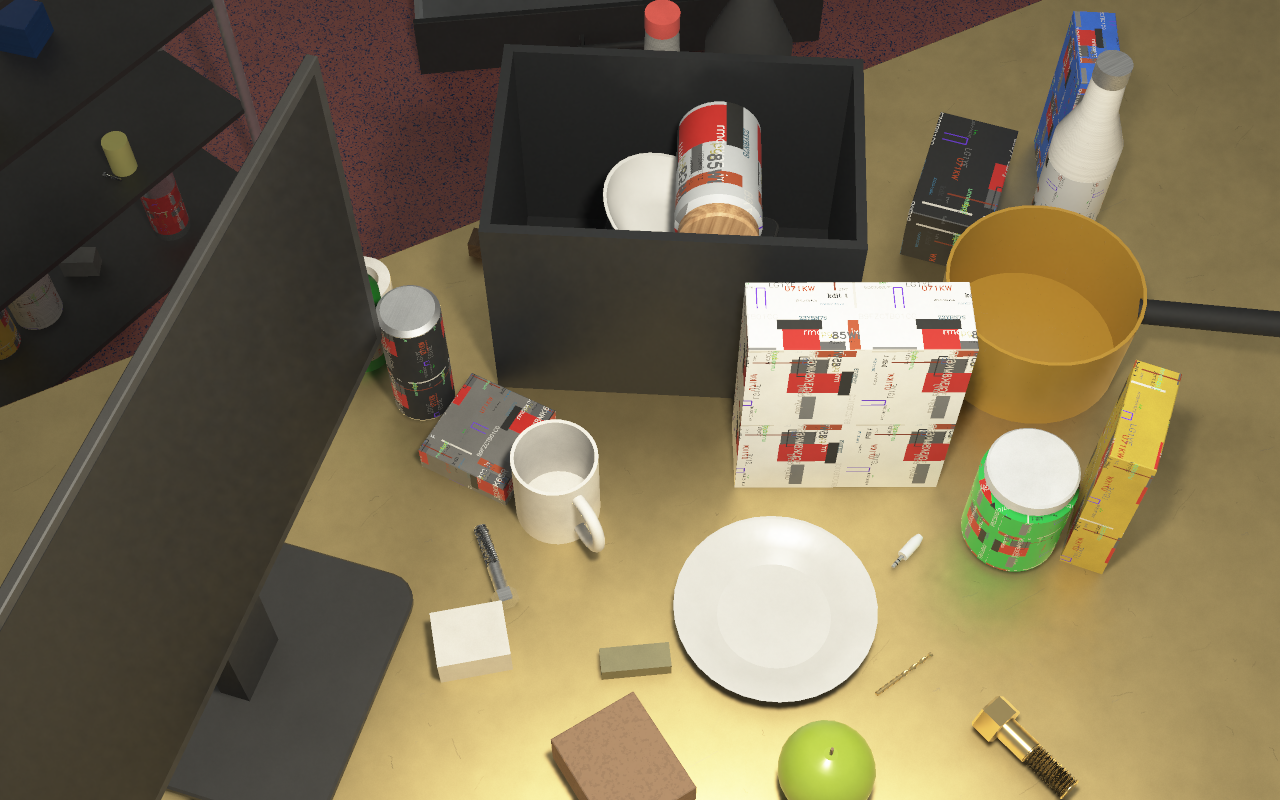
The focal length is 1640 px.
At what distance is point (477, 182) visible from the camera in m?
2.718

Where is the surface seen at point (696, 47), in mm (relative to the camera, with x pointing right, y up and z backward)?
(98, 613, -2849)

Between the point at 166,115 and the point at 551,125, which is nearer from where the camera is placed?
the point at 551,125

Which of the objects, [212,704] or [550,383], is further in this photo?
[550,383]

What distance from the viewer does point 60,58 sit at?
2.258 metres

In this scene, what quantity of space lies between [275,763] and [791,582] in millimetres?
432

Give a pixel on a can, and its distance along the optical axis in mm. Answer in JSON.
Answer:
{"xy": [416, 351], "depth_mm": 1338}

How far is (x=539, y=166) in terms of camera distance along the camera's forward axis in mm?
1489

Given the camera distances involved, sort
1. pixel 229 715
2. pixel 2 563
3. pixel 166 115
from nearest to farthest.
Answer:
1. pixel 229 715
2. pixel 2 563
3. pixel 166 115

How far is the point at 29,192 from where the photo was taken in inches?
94.94

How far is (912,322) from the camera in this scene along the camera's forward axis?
1.232m

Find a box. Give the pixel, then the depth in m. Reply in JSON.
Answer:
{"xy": [956, 185], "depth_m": 1.493}

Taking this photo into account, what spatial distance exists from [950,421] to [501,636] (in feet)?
1.295

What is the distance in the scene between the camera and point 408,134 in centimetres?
277.5

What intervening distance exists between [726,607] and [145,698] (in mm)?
476

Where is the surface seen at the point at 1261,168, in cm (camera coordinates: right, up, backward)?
(60.2, 22.4, -158.7)

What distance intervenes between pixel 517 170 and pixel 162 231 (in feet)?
4.426

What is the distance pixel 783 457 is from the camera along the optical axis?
1.353 metres

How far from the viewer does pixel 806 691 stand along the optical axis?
50.22 inches
